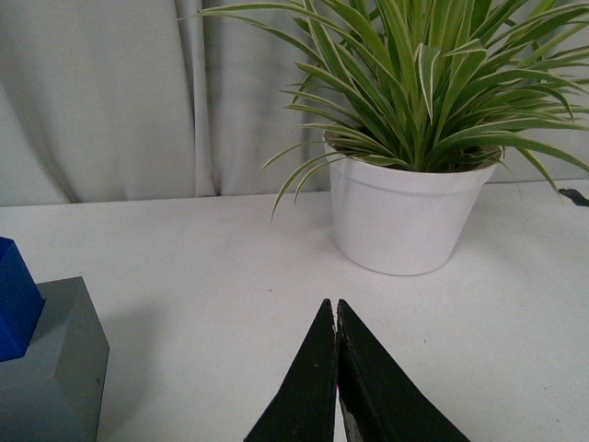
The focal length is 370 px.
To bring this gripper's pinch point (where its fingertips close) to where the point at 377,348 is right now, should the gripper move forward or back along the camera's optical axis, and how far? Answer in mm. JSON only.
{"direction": "back", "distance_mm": 23}

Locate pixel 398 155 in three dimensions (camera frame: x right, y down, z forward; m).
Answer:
(0.106, -0.072, 0.377)

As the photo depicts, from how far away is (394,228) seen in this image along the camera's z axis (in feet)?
1.20

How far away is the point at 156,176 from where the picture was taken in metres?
0.54

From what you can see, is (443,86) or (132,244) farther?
(132,244)

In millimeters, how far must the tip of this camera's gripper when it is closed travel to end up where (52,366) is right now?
195

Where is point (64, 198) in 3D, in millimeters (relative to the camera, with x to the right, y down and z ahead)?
(-345, -41, 545)

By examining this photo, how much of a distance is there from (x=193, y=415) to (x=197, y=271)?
0.17m

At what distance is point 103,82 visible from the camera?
0.46m

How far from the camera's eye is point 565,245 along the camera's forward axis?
0.46m

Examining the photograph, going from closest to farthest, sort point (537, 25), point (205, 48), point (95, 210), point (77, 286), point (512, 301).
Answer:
point (77, 286)
point (537, 25)
point (512, 301)
point (205, 48)
point (95, 210)

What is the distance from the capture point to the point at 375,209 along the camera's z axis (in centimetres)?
35.9

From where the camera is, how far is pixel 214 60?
45.4 cm

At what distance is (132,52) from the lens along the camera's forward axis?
434mm

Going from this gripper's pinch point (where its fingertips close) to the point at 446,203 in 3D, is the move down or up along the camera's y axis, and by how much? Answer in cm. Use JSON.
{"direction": "up", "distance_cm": 4.3}

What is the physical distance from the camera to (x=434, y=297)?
14.86 inches

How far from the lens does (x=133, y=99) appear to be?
46.7 centimetres

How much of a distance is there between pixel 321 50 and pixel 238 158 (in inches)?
9.08

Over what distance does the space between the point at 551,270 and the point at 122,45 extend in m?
0.56

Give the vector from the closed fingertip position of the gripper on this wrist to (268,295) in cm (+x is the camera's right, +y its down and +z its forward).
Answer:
(-3.5, 5.0, 28.1)

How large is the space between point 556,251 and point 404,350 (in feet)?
0.89

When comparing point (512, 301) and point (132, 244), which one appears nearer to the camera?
point (512, 301)

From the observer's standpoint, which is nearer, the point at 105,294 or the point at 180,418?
the point at 180,418

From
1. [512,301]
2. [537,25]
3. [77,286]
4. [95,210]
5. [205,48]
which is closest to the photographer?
[77,286]

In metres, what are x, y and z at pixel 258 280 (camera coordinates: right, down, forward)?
(-0.040, 0.060, 0.402)

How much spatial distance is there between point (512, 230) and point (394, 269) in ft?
0.68

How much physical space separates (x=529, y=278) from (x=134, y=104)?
1.706 feet
